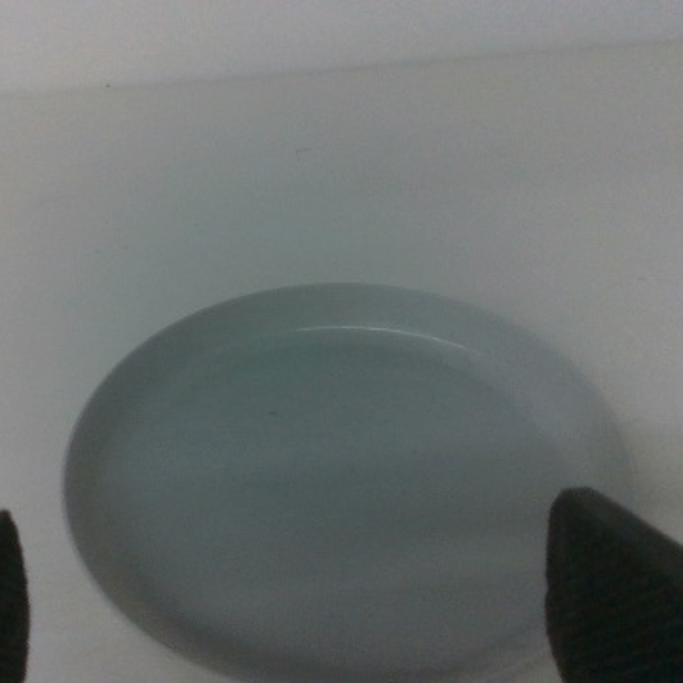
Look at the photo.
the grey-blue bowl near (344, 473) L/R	right
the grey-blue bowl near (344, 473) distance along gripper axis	168 mm
